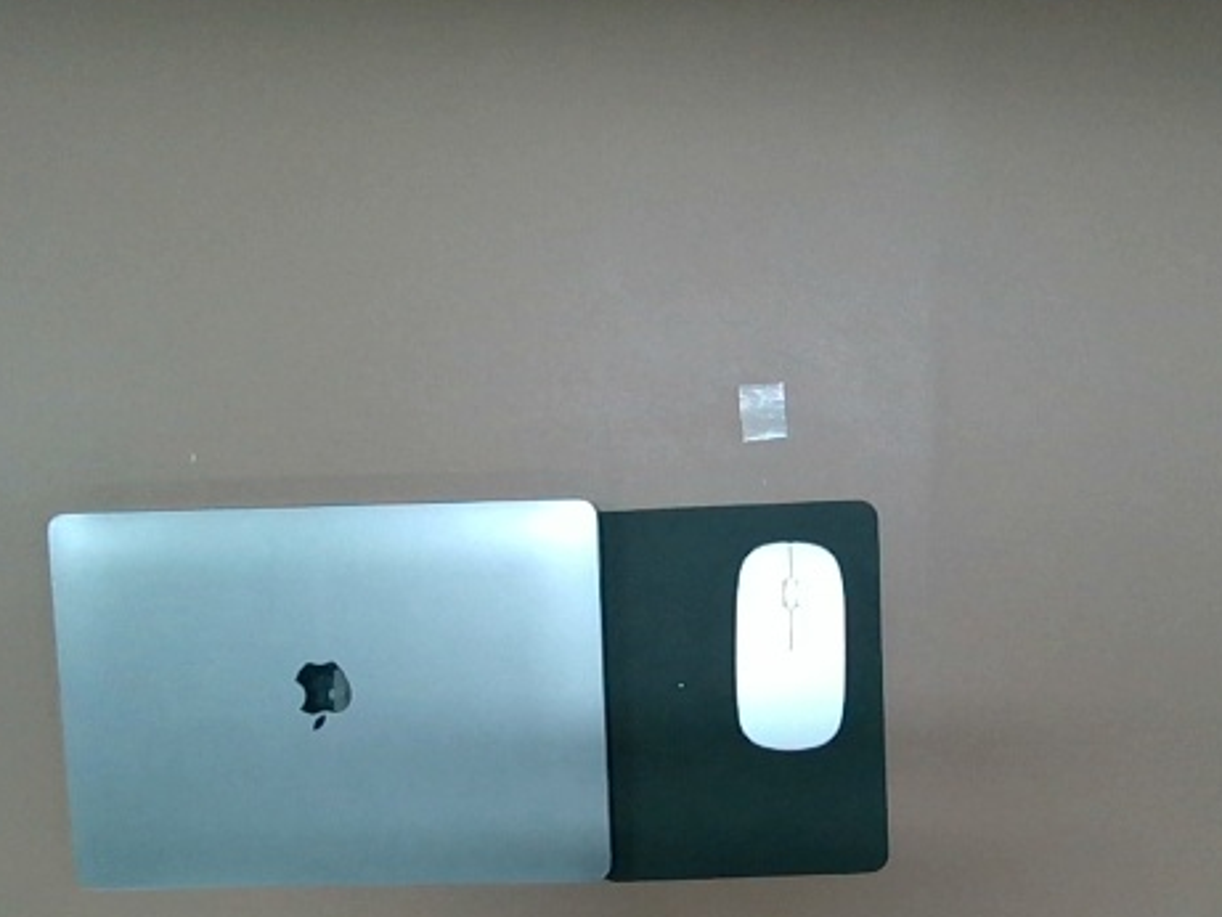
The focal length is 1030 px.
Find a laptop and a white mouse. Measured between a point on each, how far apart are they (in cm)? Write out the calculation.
Laptop: pixel (316, 695), depth ≈ 55.8 cm
White mouse: pixel (788, 581), depth ≈ 55.9 cm
Offset in the image plane ≈ 26.4 cm
Depth offset = 55.9 - 55.8 = 0.1 cm
Total distance = sqrt(offset in the image plane^2 + depth offset^2) = sqrt(26.4^2 + 0.1^2) = 26.4 cm
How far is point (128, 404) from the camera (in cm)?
56.2
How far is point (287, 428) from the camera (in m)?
0.561
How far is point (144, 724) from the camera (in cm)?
56.2
